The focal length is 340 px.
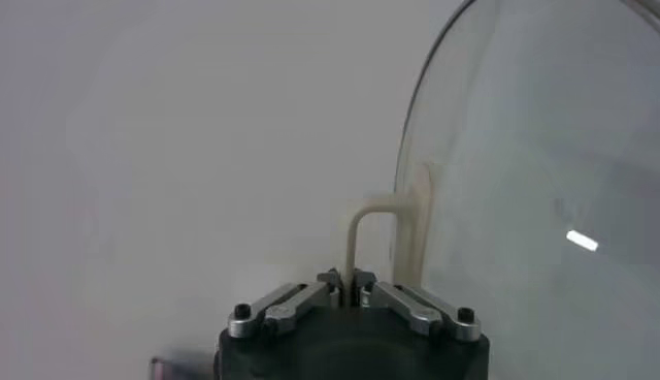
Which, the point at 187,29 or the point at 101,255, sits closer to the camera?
the point at 187,29

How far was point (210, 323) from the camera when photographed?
717mm

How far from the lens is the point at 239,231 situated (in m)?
0.628

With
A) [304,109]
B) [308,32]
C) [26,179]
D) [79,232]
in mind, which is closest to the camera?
[308,32]

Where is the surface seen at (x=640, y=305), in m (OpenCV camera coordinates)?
(0.191, 0.070, 0.208)

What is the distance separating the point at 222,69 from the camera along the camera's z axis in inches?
20.42

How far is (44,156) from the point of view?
1.887 ft

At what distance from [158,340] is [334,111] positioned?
2.075 feet

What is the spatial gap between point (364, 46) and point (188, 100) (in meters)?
0.289

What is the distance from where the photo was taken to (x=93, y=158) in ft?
1.907

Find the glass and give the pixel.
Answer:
(537, 185)

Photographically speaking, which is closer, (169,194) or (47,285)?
(169,194)

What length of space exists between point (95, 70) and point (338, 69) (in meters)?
0.380

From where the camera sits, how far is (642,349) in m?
0.204

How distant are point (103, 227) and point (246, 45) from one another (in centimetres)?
43.9

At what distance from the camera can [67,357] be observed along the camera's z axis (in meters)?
0.717

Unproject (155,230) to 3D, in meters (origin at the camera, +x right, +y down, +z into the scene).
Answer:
(-0.334, 0.073, 0.638)

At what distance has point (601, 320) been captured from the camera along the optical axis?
9.04 inches
